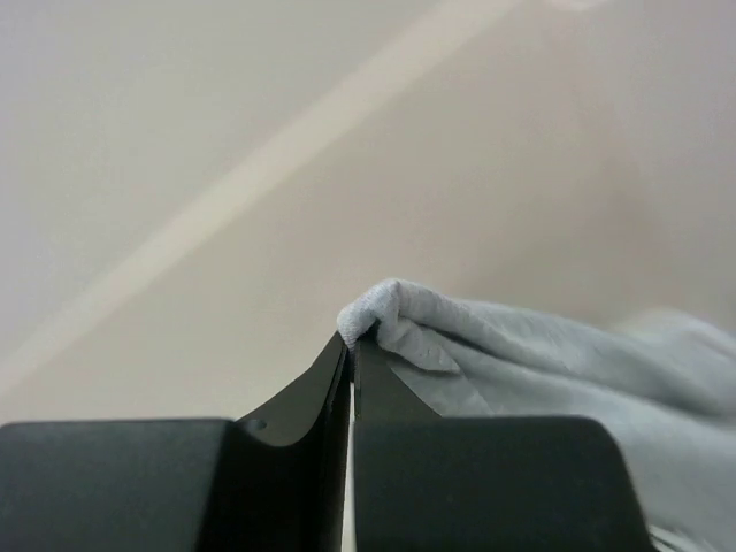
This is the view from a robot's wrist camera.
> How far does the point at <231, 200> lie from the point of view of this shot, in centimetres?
Approx. 47.8 centimetres
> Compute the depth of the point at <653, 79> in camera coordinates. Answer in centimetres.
Approx. 43.0 centimetres
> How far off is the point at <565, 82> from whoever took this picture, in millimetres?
Approx. 446 millimetres
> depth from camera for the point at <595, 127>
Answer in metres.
Approx. 0.465 metres
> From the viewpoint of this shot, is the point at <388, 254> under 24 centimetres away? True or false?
False
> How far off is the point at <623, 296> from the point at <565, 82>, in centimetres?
Approx. 27.9 centimetres
